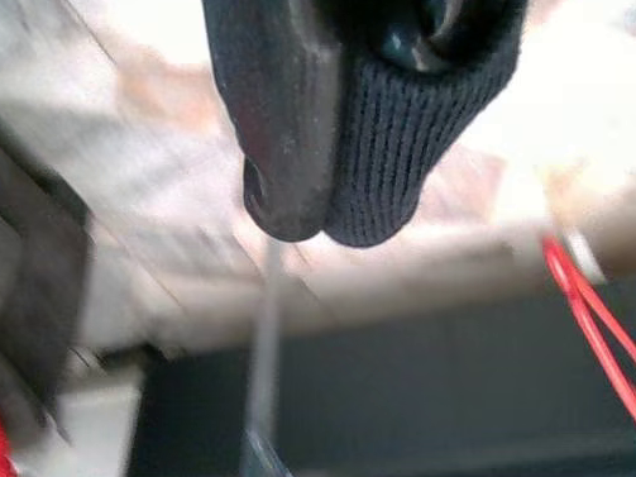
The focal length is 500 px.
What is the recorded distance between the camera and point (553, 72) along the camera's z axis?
92.2cm

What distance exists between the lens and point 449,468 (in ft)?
3.072

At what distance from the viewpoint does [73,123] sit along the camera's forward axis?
98.9 centimetres

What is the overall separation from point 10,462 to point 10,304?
10.25 inches

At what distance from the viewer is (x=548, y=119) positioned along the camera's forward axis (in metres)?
0.998

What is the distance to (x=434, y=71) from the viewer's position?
92 mm

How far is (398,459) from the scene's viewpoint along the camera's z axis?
938 millimetres

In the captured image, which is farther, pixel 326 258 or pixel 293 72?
pixel 326 258

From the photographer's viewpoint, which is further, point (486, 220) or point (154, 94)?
point (486, 220)

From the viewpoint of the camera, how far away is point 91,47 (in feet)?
2.894

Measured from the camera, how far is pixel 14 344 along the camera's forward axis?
0.875 metres

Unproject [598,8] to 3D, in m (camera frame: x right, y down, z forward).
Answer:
(0.463, -0.379, 0.837)

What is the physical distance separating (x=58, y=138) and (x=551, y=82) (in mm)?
958

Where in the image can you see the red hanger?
(623, 361)

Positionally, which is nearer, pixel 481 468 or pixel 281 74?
pixel 281 74

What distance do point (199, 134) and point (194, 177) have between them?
120 mm

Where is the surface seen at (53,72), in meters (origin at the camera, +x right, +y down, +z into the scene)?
(-0.474, -0.298, 0.915)

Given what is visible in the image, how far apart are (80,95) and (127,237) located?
1.312 feet
